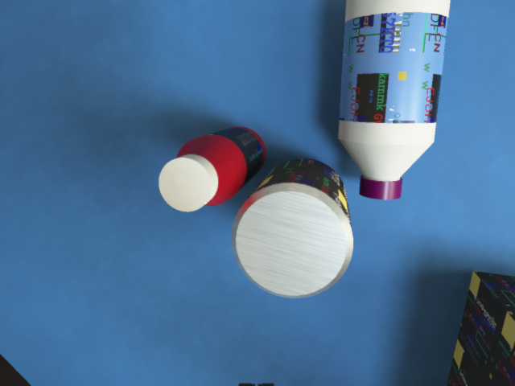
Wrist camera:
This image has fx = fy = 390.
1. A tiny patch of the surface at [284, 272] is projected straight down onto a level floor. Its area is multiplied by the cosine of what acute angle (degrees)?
around 0 deg
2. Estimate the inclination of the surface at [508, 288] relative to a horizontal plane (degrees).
around 90 deg
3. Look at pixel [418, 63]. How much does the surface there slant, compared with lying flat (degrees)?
around 22 deg
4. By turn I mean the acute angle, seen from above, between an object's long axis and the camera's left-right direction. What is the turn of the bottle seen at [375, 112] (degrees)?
around 89 deg
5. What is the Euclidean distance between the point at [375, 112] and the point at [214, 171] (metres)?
around 0.112 meters
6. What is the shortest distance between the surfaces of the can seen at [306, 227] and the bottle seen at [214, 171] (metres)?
around 0.008 meters
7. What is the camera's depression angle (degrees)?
around 73 deg
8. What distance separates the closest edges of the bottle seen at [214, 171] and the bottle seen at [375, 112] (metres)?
around 0.061 meters
